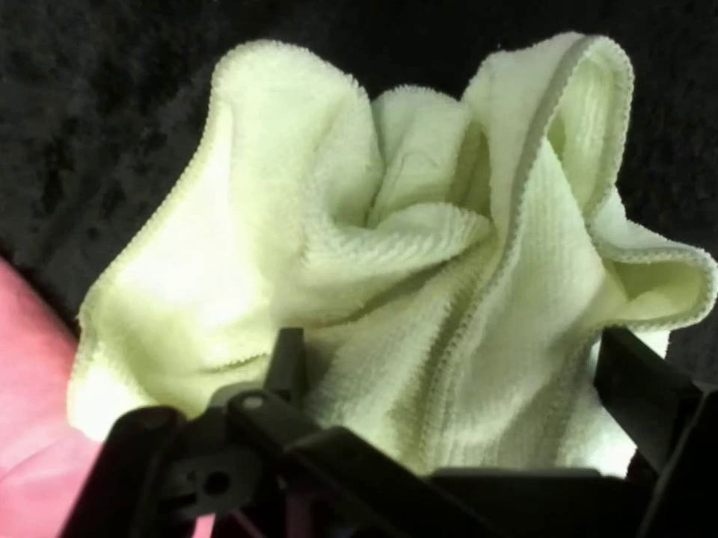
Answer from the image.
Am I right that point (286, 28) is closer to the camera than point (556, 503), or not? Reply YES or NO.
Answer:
NO
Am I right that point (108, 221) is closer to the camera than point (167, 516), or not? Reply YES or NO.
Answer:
NO
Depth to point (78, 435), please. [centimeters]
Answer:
Approx. 19.8 cm
